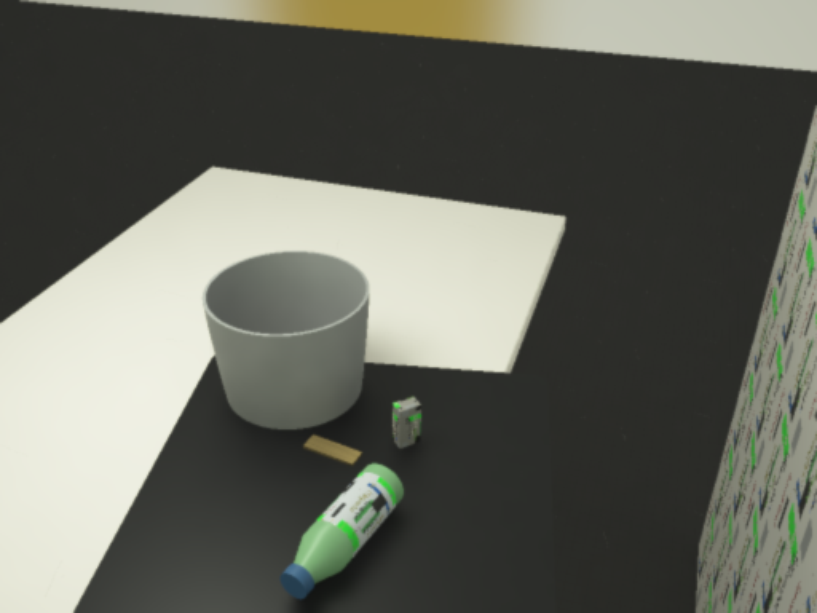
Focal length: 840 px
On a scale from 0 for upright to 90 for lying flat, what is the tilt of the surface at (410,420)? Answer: 0°
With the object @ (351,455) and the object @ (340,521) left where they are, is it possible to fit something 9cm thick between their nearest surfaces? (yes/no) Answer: No
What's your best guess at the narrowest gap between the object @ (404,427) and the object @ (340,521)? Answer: 8cm
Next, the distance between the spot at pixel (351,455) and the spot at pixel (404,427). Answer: 7cm
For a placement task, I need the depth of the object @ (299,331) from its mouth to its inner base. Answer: 14cm
